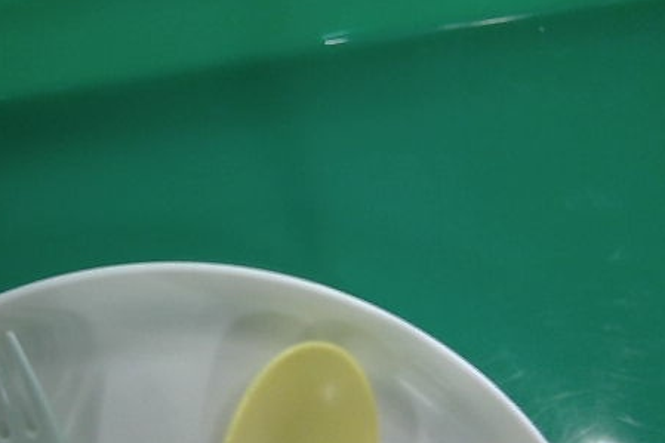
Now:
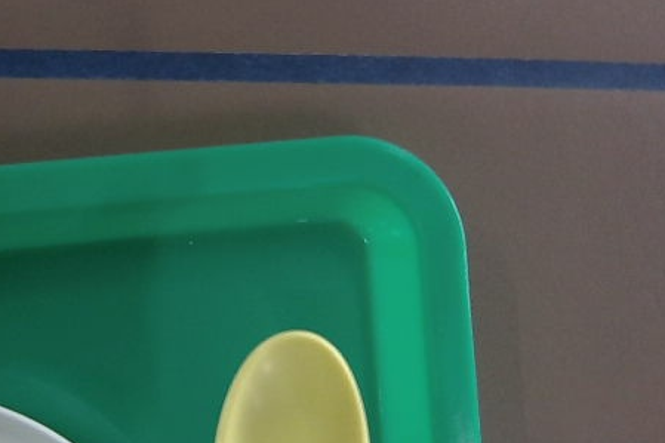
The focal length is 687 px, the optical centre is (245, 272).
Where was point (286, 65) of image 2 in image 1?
out of view
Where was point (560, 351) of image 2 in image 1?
out of view
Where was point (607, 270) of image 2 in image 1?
out of view
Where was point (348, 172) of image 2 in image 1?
out of view
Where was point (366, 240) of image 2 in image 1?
out of view
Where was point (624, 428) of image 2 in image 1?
out of view
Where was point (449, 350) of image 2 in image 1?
out of view
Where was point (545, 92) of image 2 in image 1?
out of view
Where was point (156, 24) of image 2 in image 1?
out of view
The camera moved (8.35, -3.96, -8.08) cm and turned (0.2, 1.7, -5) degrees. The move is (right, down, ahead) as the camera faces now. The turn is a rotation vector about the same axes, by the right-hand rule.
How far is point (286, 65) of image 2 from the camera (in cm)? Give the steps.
Match in image 1: out of view, so can't triangulate
Depth ≈ 23.9 cm
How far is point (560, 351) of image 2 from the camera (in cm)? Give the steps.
Match in image 1: out of view, so can't triangulate
Depth ≈ 24.8 cm
